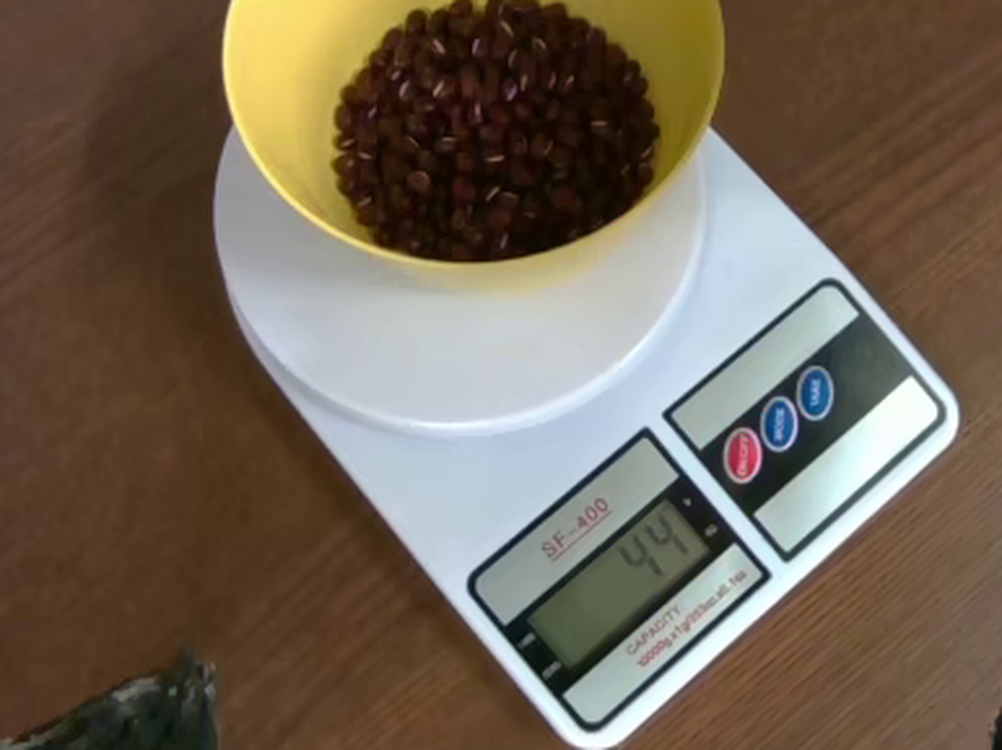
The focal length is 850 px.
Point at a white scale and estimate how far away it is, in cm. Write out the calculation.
Position in the image: (621, 437)
Edges: (363, 492), (747, 166)
Size in the image = sqrt((747 - 363)**2 + (492 - 166)**2) = 504 px
Physical size ~ 15.1 cm
Distance = focal length * physical size / size in the image = 850 * 15.1 / 504 = 25.5 cm
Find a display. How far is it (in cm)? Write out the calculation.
Position in the image: (637, 567)
Edges: (549, 644), (689, 524)
Size in the image = sqrt((689 - 549)**2 + (644 - 524)**2) = 184 px
Physical size ~ 5.1 cm
Distance = focal length * physical size / size in the image = 850 * 5.1 / 184 = 23.6 cm
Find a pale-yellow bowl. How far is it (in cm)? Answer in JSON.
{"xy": [315, 3], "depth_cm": 22.0}
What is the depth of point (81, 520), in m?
0.258
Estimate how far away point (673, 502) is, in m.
0.242
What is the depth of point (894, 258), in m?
0.280
